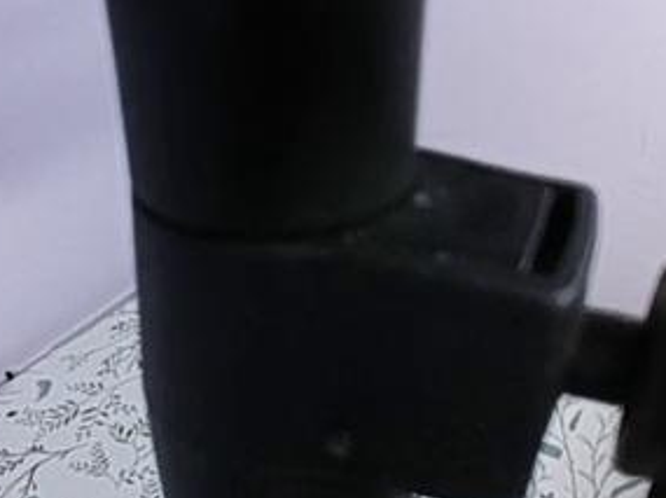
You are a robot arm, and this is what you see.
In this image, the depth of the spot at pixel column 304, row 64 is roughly 0.040 metres.
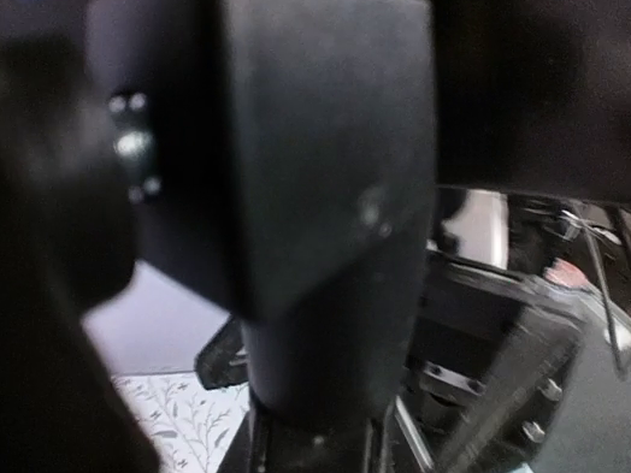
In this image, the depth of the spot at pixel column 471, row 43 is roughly 0.064 metres.
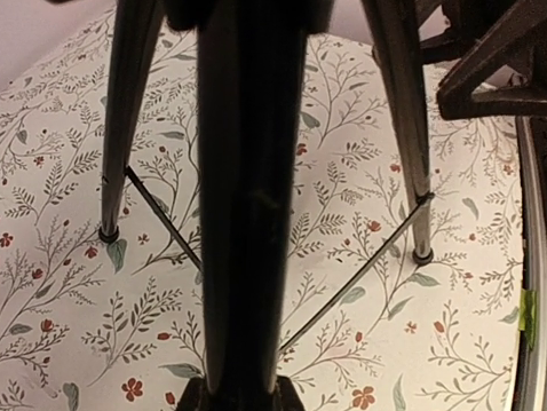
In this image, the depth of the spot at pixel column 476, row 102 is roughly 0.140 metres.
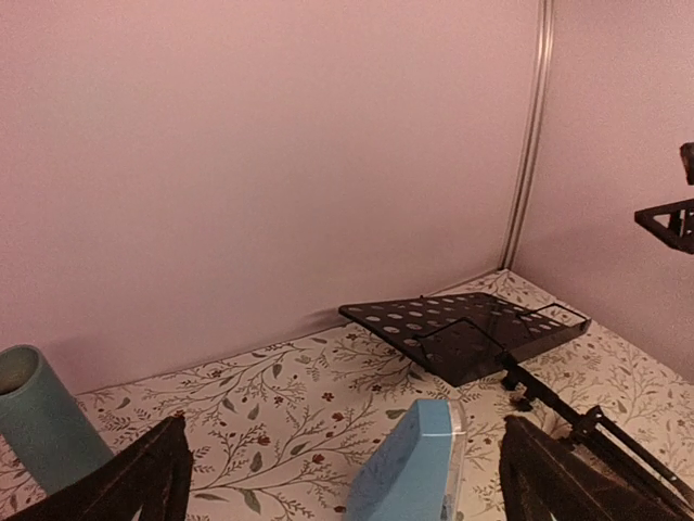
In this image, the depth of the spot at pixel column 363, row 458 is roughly 0.412 metres.
